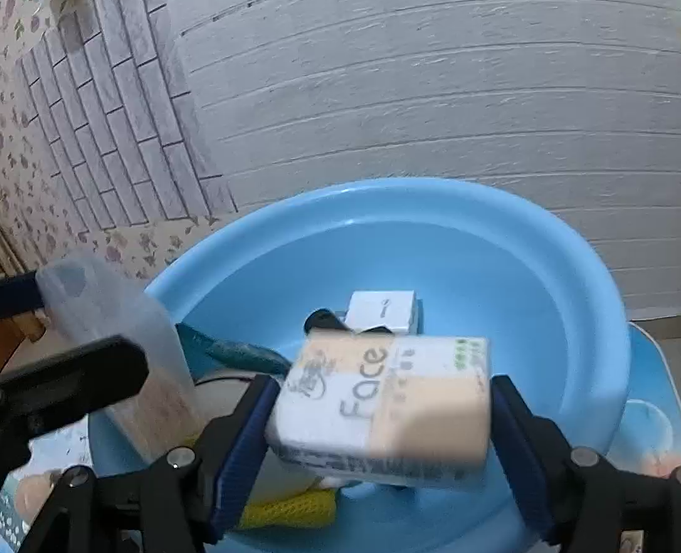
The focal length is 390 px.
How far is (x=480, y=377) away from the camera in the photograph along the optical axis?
0.329ft

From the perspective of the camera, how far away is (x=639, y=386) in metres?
0.177

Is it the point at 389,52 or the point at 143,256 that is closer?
the point at 389,52

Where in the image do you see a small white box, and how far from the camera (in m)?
[382, 311], 0.255 m

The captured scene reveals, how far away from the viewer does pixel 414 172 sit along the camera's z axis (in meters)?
0.659

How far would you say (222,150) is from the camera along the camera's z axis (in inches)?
28.69

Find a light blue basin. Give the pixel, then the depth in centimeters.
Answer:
[385,195], 26.1 centimeters

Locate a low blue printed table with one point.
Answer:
(661, 390)

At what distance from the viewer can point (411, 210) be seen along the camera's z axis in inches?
10.01

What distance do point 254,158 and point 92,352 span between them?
69.6 cm

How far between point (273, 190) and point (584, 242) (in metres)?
0.675

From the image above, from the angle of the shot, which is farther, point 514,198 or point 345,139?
point 345,139

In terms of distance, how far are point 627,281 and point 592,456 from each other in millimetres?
824

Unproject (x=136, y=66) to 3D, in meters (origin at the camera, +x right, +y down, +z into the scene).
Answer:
(-0.439, -0.434, 0.637)

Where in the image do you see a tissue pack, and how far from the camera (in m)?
(385,409), 0.101 m

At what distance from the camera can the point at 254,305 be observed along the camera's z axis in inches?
10.67

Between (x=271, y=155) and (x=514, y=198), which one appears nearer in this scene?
(x=514, y=198)

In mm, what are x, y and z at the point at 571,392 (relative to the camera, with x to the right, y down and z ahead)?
(84, 44, 119)

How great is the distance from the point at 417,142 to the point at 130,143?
647 millimetres

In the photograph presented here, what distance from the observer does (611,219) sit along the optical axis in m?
0.595

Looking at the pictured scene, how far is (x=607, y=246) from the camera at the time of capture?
2.080 ft
